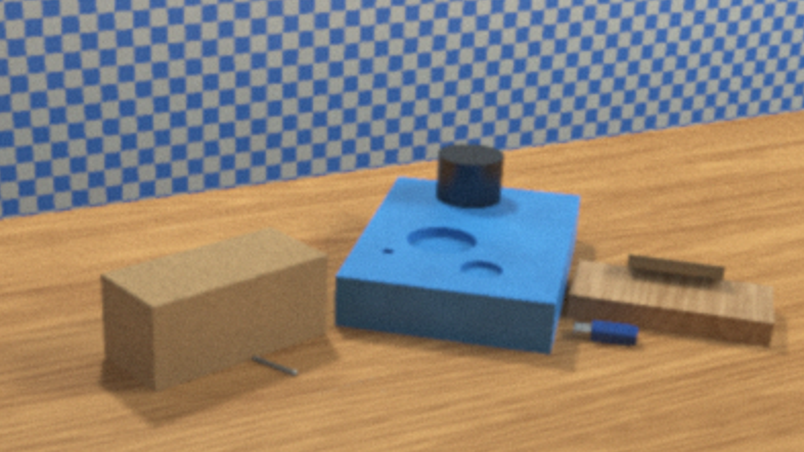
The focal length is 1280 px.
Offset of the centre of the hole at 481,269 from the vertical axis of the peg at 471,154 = 0.144 m
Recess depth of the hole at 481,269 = 0.005 m
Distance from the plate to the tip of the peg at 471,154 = 0.036 m
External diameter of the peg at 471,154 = 0.052 m
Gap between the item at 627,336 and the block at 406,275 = 0.012 m
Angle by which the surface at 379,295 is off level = 90 degrees
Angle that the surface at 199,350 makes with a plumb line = 0 degrees
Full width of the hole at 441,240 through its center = 0.052 m
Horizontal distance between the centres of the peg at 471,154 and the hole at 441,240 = 0.096 m
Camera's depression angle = 22 degrees
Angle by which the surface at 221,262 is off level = 0 degrees
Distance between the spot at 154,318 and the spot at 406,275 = 0.193 m
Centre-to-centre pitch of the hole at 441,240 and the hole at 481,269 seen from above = 0.057 m
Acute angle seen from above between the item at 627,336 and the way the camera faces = 81 degrees
